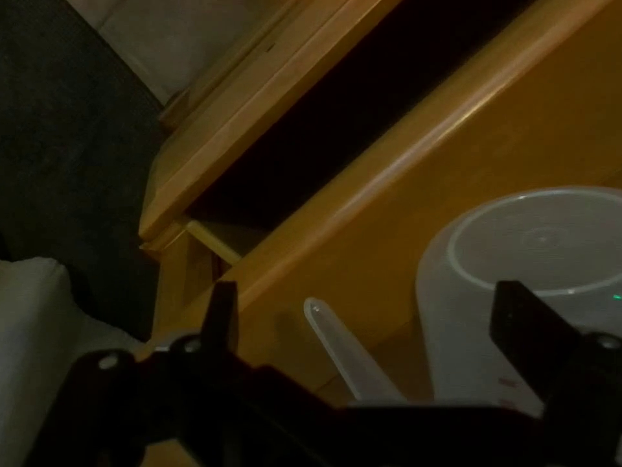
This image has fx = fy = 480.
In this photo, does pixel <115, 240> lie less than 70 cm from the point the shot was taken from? no
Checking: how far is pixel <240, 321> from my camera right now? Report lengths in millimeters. 257 mm
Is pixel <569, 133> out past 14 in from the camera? no
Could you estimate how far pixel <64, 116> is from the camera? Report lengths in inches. 38.3 in
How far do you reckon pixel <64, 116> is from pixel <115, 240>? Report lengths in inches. 11.8 in
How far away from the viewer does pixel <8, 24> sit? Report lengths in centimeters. 88.2 cm
